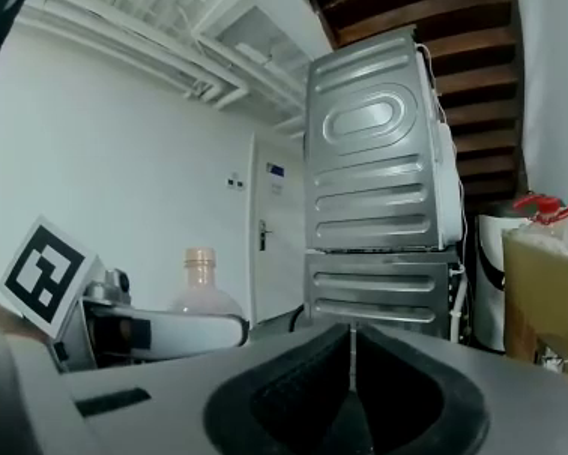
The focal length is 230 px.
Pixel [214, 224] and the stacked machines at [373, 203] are 179.8 cm apart.
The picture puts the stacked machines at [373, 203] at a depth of 65.4 cm.
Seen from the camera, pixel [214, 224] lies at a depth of 219.4 cm.
